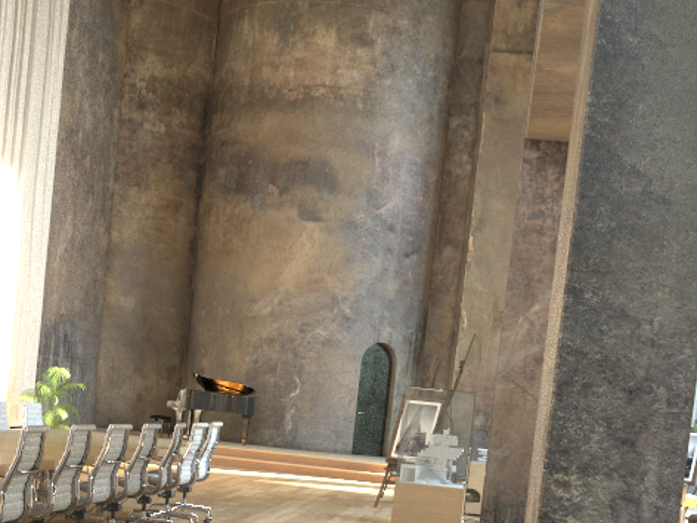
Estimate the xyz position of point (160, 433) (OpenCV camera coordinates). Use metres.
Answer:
(-3.86, 3.49, 26.40)

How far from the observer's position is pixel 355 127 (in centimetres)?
2616

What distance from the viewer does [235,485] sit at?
18.5 meters

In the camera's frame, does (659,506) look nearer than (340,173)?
Yes

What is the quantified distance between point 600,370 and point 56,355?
67.3 ft

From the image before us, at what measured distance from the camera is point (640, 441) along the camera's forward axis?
418 cm

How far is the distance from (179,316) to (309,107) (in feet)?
16.8

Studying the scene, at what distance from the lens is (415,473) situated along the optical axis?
2509cm

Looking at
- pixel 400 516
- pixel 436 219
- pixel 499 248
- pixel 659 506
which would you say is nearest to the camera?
pixel 659 506

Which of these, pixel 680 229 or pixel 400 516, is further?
pixel 400 516

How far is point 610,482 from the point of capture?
4.18 meters

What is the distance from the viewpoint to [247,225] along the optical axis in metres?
26.3

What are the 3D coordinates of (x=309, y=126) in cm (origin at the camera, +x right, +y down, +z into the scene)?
(-77, -256, 2613)

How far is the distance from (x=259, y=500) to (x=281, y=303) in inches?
383

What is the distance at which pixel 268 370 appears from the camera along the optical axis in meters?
25.7

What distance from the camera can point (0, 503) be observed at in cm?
726

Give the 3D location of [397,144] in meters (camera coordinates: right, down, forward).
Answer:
(0.96, -2.25, 26.50)

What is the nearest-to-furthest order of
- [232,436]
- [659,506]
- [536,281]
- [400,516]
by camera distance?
[659,506] < [400,516] < [536,281] < [232,436]

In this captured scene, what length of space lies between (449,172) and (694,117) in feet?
77.0

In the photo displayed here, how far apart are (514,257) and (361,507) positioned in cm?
598

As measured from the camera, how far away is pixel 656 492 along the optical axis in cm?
416

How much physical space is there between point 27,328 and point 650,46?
61.1 ft

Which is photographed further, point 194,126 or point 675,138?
point 194,126
